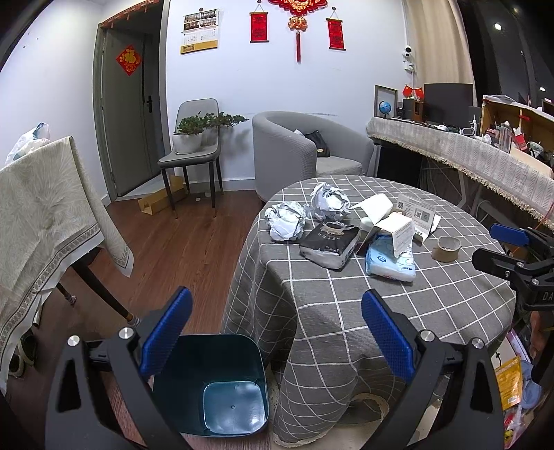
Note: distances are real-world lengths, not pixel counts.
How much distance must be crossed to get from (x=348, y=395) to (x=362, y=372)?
4.9 cm

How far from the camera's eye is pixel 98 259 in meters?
1.010

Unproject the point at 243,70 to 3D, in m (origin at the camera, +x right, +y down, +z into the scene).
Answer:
(-0.248, -1.261, 1.325)

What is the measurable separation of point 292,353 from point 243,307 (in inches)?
7.88

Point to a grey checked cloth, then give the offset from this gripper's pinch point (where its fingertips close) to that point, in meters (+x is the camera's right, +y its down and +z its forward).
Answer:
(398, 295), offset (0.130, 0.035, 0.060)

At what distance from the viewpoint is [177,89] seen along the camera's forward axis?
1.354 metres

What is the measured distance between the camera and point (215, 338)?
40.0 centimetres

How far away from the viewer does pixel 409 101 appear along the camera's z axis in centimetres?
132.3

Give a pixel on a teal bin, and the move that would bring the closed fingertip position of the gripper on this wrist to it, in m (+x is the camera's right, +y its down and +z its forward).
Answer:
[221,387], offset (-0.165, 0.451, 0.375)

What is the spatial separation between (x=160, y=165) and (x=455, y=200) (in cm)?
210.8

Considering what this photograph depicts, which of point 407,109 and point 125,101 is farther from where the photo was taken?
point 125,101

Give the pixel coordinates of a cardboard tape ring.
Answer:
(446,248)

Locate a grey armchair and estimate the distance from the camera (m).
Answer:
(304, 152), 0.944 m

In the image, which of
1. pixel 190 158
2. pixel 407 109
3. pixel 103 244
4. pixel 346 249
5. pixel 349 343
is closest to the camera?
pixel 349 343

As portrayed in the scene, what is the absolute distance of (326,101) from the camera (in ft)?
4.887

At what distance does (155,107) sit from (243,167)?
1.712 m

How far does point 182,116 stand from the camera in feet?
4.597

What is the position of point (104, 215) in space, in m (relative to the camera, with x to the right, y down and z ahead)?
(-0.458, -0.038, 0.433)

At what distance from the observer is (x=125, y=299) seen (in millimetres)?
776

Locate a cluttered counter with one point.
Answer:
[466,148]

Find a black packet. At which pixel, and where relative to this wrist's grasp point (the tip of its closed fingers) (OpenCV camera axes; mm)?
(329, 244), offset (62, -17, 107)

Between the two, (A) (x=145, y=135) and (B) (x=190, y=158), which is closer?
(B) (x=190, y=158)

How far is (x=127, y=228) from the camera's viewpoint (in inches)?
52.14
